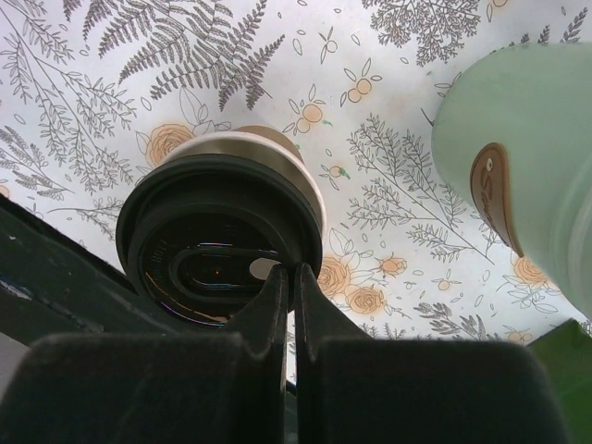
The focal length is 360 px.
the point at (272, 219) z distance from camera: 13.7 cm
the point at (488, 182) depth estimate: 16.6 cm
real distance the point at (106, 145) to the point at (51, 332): 19.2 cm
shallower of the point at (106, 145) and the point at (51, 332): the point at (106, 145)
